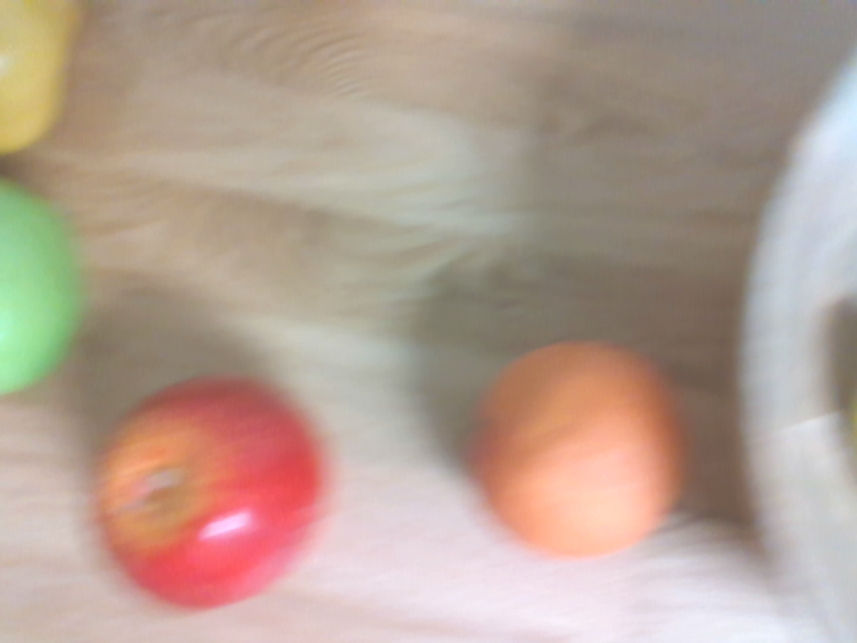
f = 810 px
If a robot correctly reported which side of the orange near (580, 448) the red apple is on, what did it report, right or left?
Left

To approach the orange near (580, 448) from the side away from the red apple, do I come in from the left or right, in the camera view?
Right

